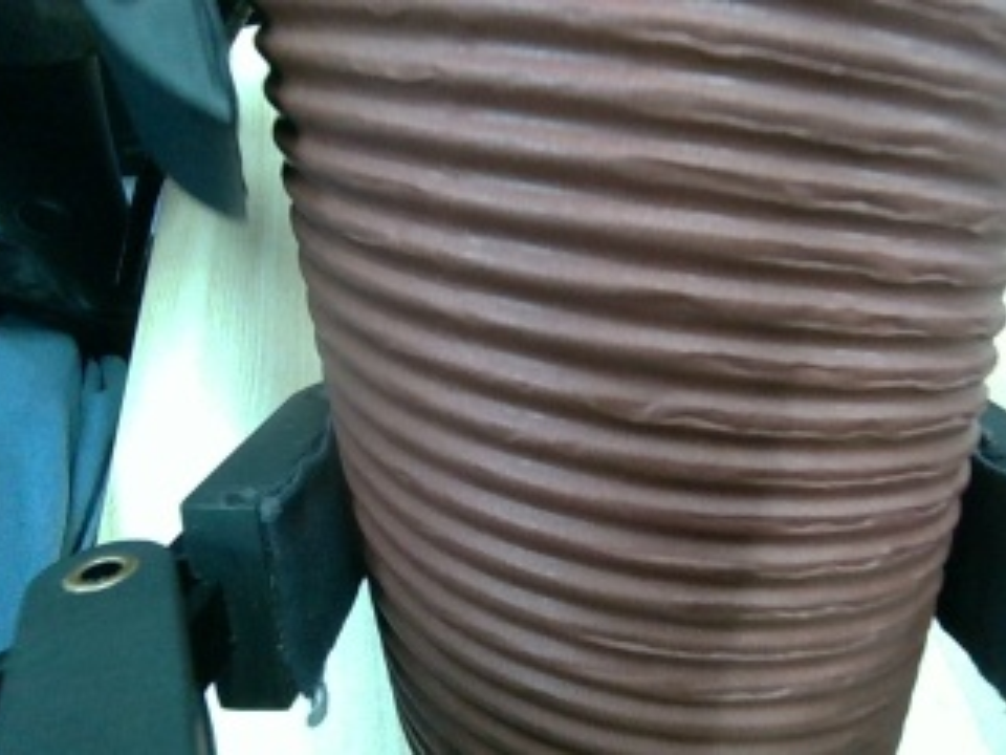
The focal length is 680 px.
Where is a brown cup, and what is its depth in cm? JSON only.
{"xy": [661, 218], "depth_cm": 4.5}
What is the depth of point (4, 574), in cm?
18.3
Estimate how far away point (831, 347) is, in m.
0.050
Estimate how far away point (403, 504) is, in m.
0.062
